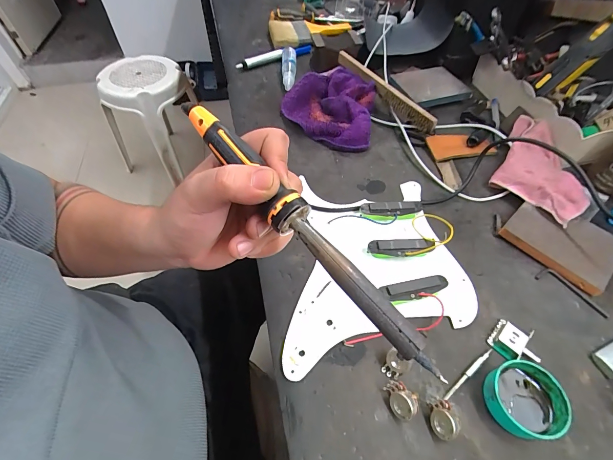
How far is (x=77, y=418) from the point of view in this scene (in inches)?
9.89

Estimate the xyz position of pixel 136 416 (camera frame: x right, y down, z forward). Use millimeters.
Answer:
(-160, 175, 290)

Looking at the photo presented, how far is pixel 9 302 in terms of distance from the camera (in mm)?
218

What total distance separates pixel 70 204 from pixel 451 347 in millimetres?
438

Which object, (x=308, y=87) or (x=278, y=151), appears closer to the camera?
(x=278, y=151)

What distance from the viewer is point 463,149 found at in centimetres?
49.7

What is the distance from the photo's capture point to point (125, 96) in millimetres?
1127

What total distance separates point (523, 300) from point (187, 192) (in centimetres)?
37.8

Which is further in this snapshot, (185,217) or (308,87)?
(308,87)

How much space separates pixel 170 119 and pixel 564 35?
5.252 feet

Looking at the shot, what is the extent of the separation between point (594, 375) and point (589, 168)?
1.125ft

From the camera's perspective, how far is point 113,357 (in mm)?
299

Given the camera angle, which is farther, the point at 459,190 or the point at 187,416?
the point at 459,190

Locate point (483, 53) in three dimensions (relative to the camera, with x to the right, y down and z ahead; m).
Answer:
(0.335, -0.335, 0.583)

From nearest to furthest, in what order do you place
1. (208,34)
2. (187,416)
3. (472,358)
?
(472,358) → (187,416) → (208,34)

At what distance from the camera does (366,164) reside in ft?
1.585

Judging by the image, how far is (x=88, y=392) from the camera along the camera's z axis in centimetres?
26.6

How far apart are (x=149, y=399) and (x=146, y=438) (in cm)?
3.3

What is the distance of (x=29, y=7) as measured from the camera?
1.821 m

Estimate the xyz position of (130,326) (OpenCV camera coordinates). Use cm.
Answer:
(-19.8, 10.8, 34.6)

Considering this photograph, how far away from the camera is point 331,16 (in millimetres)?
821

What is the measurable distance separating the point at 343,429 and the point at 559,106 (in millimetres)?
558

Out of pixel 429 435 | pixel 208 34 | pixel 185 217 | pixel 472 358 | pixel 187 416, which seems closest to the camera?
pixel 185 217
